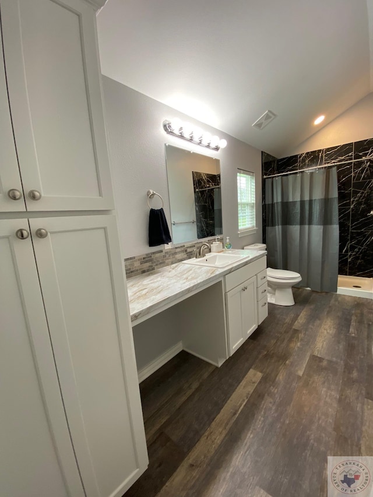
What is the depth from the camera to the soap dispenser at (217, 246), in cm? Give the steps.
Edge pixels: (216, 237), (216, 252)
Physical size across the line of sight ≈ 16.9 cm
Apparent size = 252 - 237 = 15 px
Focal length ≈ 200 px
Distance = focal length · physical size / apparent size = 200 · 16.9 / 15 = 225.3 cm
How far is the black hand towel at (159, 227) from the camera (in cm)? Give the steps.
Edge pixels: (158, 208), (159, 246)
Physical size across the line of sight ≈ 30.5 cm
Apparent size = √((159 - 158)² + (246 - 208)²) = 38 px
Distance = focal length · physical size / apparent size = 200 · 30.5 / 38 = 160.5 cm
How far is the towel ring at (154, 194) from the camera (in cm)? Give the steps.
Edge pixels: (150, 189), (150, 208)
Physical size across the line of sight ≈ 15.6 cm
Apparent size = 208 - 189 = 19 px
Distance = focal length · physical size / apparent size = 200 · 15.6 / 19 = 164.2 cm
